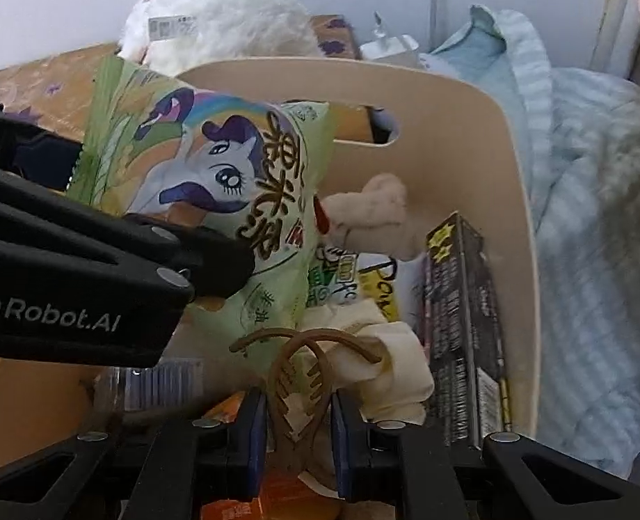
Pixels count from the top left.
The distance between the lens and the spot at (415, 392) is 0.151 meters.
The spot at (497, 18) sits 0.485 meters from the camera.
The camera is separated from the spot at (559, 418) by 0.461 meters.
